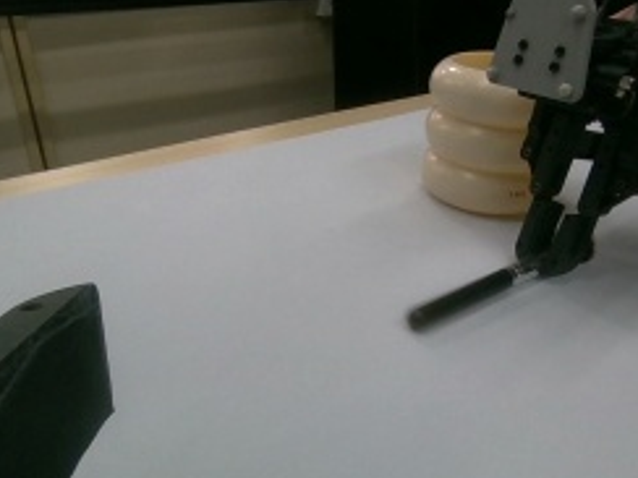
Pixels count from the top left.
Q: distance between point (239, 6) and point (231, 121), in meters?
They're about 0.33m apart.
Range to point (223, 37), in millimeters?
That's 1655mm.
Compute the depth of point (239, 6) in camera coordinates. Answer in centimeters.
About 165cm.
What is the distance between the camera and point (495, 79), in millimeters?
It's 286mm away.
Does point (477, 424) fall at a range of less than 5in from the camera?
no
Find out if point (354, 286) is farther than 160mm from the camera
yes
